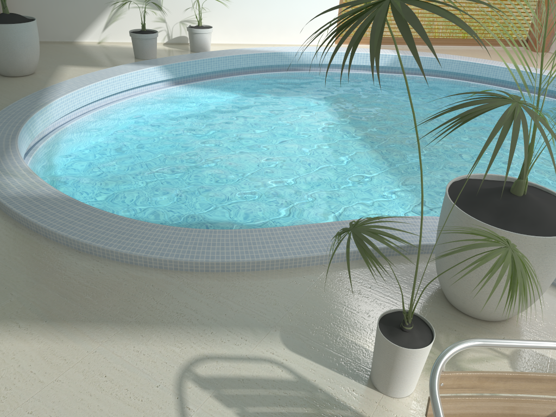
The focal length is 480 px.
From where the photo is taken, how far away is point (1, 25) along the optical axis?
5.55 m

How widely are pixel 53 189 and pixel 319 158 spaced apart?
261 cm

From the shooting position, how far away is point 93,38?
306 inches

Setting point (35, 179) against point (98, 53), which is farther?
point (98, 53)

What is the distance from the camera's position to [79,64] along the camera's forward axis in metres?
6.66

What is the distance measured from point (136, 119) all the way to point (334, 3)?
4493 mm

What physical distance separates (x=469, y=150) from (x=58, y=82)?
4.80m

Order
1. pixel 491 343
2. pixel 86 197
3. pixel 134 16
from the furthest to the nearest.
pixel 134 16 > pixel 86 197 > pixel 491 343

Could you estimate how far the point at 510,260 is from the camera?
173 centimetres

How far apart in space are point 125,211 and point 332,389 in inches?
94.1

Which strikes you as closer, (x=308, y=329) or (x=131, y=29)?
(x=308, y=329)

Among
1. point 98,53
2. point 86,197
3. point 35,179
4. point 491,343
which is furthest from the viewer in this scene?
point 98,53

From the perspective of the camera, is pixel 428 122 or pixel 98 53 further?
pixel 98 53

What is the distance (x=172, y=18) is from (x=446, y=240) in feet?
22.3

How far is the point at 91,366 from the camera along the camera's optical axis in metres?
2.22

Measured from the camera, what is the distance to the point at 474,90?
7.66 metres

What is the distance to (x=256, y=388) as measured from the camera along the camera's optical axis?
2164 millimetres

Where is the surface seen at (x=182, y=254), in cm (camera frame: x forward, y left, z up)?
(287, 57, -27)

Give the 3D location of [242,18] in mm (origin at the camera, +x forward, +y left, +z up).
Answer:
(8129, 591, 3204)

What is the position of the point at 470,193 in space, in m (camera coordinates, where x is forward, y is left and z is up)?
(2.52, -1.01, 0.08)

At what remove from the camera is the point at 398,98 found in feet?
23.1

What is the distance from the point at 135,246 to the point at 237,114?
343 cm

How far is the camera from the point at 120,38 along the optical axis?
787 centimetres
